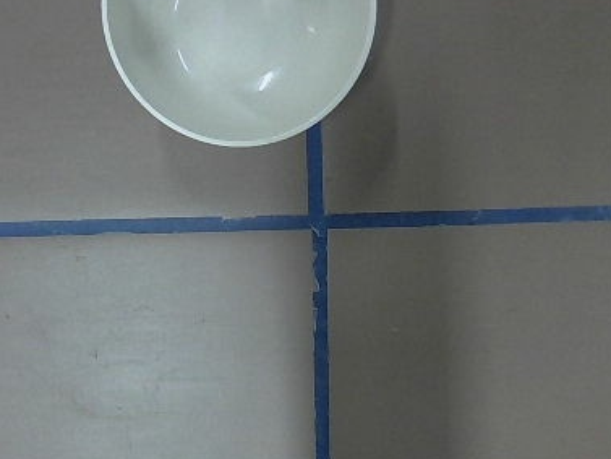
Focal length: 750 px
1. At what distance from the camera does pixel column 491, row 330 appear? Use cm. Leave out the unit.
51.1
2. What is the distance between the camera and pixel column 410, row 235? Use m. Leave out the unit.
0.503
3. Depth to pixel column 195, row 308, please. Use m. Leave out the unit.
0.499
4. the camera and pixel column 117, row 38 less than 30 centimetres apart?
nope
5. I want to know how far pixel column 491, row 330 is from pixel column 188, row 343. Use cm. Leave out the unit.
20.5
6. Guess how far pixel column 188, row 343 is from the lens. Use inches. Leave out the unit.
19.7
